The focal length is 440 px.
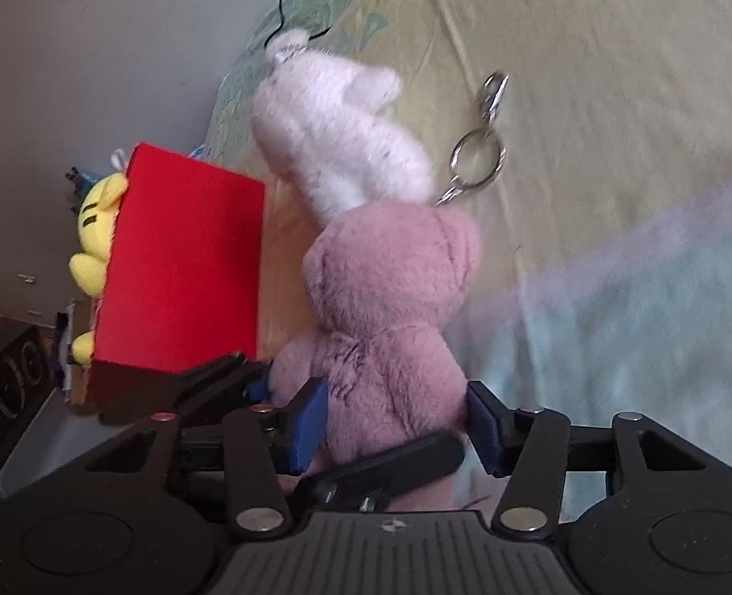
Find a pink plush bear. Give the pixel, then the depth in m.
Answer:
(387, 298), 0.155 m

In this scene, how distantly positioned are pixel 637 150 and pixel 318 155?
0.464 feet

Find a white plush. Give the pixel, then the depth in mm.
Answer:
[339, 141], 201 mm

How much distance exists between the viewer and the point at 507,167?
0.171 m

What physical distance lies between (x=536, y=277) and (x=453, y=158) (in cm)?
7.8

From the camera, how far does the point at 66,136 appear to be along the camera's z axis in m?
0.848

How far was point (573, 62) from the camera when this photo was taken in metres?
0.149

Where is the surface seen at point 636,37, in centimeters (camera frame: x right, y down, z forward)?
(10.0, -9.7, 12.5)

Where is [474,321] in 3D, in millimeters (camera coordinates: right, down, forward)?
(42, 10, 173)

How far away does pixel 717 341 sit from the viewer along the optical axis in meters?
0.094

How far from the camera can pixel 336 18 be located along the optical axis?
0.369m

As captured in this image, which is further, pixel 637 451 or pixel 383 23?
pixel 383 23

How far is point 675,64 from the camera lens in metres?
0.111

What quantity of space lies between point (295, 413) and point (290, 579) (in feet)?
0.194

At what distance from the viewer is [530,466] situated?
0.071 metres

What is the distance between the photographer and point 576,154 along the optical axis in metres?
0.144

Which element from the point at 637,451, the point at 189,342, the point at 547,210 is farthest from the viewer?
the point at 189,342

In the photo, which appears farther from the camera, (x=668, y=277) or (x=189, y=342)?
(x=189, y=342)

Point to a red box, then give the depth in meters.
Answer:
(183,262), 0.332 meters

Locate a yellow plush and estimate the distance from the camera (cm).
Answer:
(91,225), 30.1 cm

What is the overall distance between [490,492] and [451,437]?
1.49 inches
